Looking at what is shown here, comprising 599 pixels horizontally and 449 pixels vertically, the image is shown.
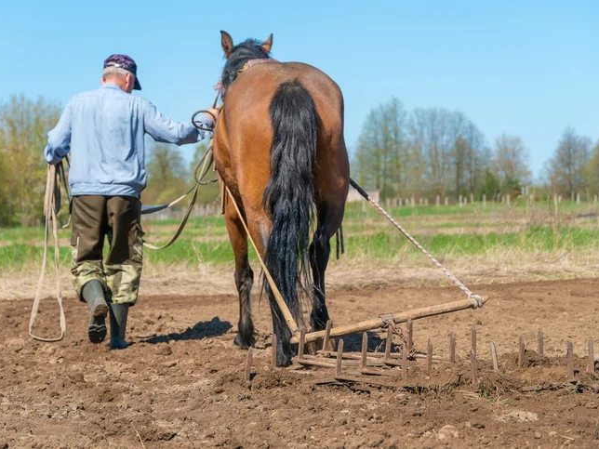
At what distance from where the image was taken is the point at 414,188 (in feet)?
176

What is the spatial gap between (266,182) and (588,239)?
8939mm

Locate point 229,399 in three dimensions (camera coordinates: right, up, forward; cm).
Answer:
(-37, -93, 367)

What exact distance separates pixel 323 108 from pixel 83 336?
3151 mm

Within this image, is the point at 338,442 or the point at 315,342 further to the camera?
the point at 315,342

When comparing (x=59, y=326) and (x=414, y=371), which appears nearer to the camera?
(x=414, y=371)

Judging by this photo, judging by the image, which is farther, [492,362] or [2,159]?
[2,159]

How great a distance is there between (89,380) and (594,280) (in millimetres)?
6625

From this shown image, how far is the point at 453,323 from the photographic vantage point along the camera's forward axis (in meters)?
6.11

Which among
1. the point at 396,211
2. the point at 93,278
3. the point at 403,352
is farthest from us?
the point at 396,211

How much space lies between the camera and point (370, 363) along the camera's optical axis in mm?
3891

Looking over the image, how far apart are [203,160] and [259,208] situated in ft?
6.63

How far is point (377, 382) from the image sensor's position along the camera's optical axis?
3575mm

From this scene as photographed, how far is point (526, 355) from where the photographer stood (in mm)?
3943

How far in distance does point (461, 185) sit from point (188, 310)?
54.3 m

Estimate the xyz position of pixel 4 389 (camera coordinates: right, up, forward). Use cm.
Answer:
(-179, -100, 418)

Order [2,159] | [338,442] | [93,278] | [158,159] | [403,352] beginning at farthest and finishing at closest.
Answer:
[158,159]
[2,159]
[93,278]
[403,352]
[338,442]

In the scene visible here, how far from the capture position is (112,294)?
213 inches

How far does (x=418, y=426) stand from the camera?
121 inches

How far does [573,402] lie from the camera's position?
11.0ft

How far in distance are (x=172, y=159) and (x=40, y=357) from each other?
53.8m

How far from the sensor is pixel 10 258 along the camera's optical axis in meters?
12.4

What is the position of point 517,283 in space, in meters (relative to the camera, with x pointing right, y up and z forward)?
(2.80, -0.75, 8.98)
